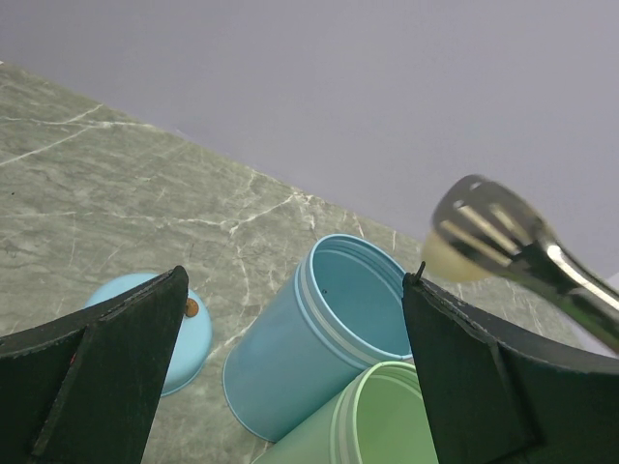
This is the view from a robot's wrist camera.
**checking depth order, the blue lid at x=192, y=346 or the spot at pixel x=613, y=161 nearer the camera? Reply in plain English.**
Closer: the blue lid at x=192, y=346

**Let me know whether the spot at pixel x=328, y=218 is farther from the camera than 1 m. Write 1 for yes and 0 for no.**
0

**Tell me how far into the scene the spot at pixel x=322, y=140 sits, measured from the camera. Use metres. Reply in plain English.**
It's about 0.576 m away.

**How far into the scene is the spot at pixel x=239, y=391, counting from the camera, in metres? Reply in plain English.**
I'd estimate 0.313 m.

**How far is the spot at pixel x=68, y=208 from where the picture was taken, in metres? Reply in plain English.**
Maybe 0.374 m.

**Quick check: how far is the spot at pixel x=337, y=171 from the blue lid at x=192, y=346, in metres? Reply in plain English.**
Just about 0.382 m.

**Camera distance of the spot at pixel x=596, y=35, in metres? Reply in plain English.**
The spot at pixel x=596, y=35 sits about 0.496 m away.

